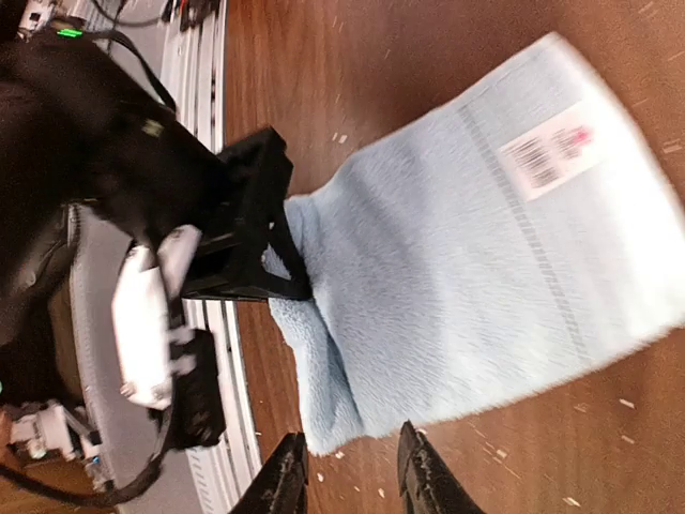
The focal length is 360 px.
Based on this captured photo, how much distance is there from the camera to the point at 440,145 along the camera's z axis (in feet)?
0.664

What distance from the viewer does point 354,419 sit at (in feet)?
0.689

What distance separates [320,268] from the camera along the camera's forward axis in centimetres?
22.9

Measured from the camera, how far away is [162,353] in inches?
4.79

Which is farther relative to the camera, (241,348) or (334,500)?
(241,348)

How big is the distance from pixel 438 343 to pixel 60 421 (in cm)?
97.7

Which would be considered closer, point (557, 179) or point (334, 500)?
point (557, 179)

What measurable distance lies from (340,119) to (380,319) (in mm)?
138

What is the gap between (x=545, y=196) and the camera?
170 mm

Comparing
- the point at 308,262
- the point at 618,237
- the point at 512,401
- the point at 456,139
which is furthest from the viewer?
the point at 308,262

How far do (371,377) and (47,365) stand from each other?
0.934 meters

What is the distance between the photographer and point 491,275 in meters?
0.185

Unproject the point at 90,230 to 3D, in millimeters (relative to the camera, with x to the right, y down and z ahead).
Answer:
(-447, -42, 521)

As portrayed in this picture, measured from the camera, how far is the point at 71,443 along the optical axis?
633mm

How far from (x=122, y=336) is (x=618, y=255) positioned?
23.4 centimetres

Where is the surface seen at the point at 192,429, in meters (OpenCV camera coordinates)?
(-0.062, 0.069, 0.124)

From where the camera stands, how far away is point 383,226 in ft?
0.708
